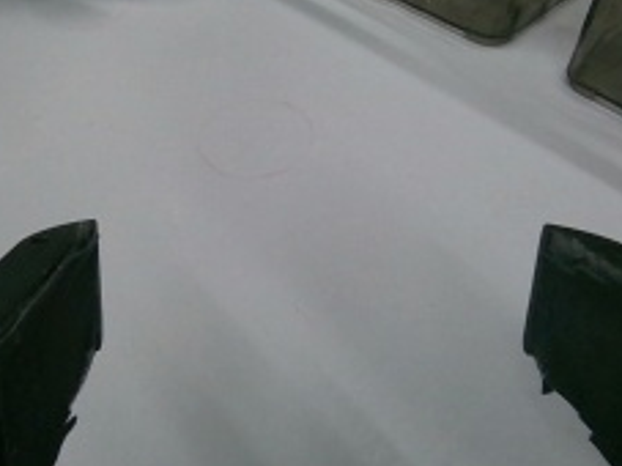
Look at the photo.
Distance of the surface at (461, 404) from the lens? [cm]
around 14.2 cm
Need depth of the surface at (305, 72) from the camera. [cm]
around 22.2 cm
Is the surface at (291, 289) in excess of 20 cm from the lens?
no
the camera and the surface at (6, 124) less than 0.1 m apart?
no
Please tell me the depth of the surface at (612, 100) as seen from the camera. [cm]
around 20.5 cm
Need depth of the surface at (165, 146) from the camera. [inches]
around 7.8 in
